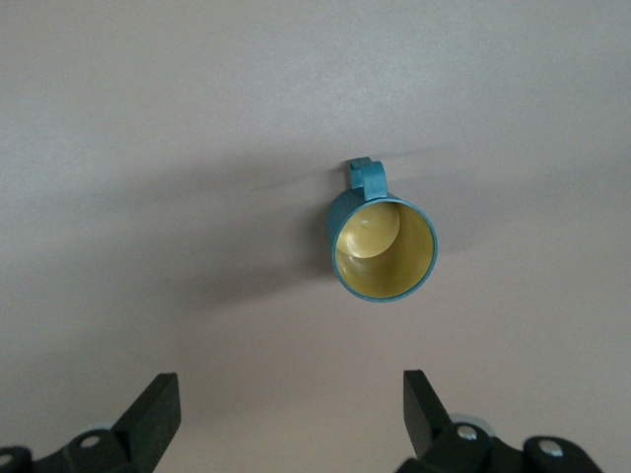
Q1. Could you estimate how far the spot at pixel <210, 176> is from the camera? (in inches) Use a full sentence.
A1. The camera sees the spot at pixel <210, 176> at a depth of 14.1 in.

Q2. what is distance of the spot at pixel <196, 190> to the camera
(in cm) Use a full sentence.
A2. The spot at pixel <196, 190> appears at a camera distance of 36.2 cm.

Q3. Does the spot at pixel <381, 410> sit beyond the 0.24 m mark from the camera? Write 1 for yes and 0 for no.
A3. 1

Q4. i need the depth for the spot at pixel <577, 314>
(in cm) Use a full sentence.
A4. Measured from the camera, the spot at pixel <577, 314> is 42.2 cm away.

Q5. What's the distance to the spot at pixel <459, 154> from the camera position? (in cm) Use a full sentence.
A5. The spot at pixel <459, 154> lies at roughly 36.5 cm from the camera.

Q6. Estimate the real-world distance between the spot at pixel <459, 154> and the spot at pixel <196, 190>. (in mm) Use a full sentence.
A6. A straight line from the spot at pixel <459, 154> to the spot at pixel <196, 190> would be 254 mm long.

